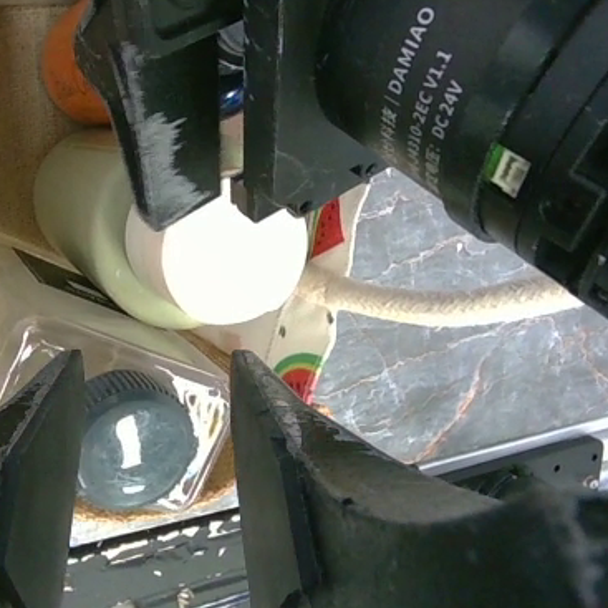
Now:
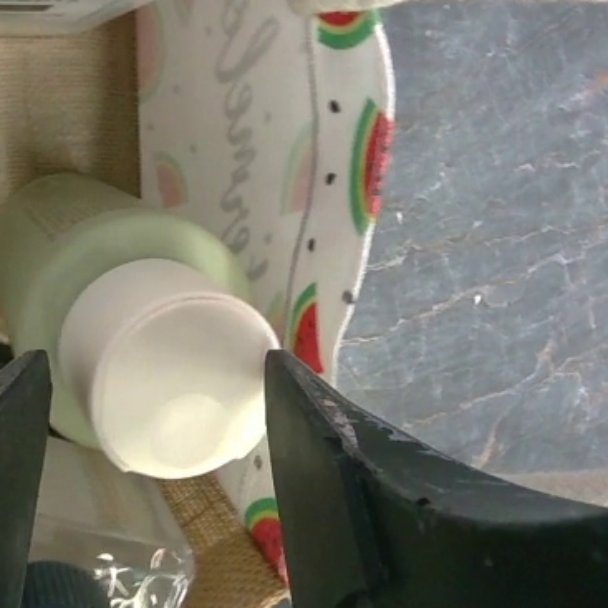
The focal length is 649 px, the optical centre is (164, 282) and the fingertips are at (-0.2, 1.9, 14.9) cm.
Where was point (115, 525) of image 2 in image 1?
[168, 354]
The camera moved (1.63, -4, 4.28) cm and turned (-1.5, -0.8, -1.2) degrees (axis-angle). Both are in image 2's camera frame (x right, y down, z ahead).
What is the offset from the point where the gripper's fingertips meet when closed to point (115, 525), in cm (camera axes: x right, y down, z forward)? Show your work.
Same point in image 1: (168, 354)
Lens distortion: small
With the camera's turn undone = (168, 354) rotated by (1.5, 0.8, 1.2) degrees = (176, 337)
Parallax in y = 337 - 525 = -188 px
Pixels from centre = 337 - 282 = 55 px
Depth = (focal length * move down - pixels from centre * move ahead) / parallax = (649 * (-4) - 55 * 4.28) / (-188) = (-2596 - 235.4) / (-188) = -2831.4 / (-188) = 15.1 cm
Right of the camera = (x - centre x) * depth / focal length = (115 - 164) * 15.1 / 649 = -1.1 cm
Down from the camera = (y - centre y) * depth / focal length = (525 - 282) * 15.1 / 649 = 5.7 cm
From the fingertips = (right, down, depth) - fingertips = (-1.1, 5.7, 15.1) - (-0.2, 1.9, 14.9) = (-0.9, 3.8, 0.2) cm
Between the fingers? no
